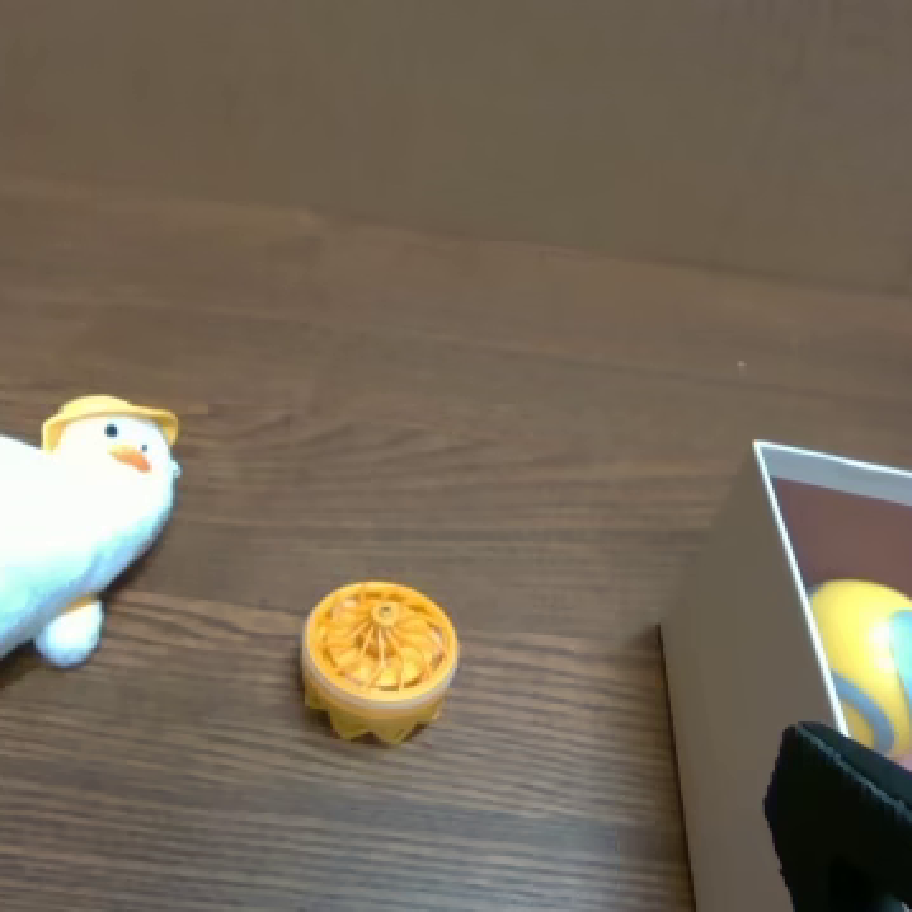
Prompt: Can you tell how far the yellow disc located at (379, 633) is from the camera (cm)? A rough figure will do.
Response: 28 centimeters.

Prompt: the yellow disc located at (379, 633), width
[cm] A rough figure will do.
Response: 5 centimeters.

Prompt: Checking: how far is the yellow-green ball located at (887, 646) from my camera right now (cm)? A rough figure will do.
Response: 25 centimeters.

